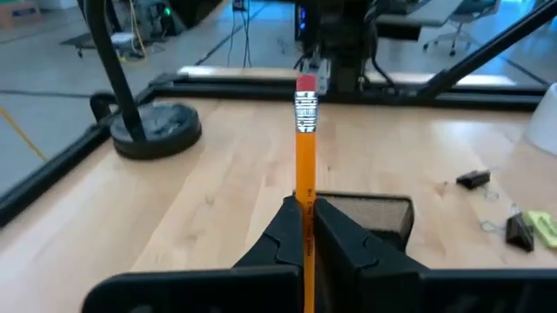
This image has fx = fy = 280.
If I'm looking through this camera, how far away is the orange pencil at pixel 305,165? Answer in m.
It's 0.098 meters away.
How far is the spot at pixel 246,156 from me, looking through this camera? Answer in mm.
It's about 384 millimeters away.
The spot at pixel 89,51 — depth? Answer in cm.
Its depth is about 382.5 centimeters.
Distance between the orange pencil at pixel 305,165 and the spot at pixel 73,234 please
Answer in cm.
Looks like 29.4 centimeters.
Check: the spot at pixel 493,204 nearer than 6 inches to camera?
nope
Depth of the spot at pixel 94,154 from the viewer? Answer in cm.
It's roughly 39.5 centimeters from the lens.
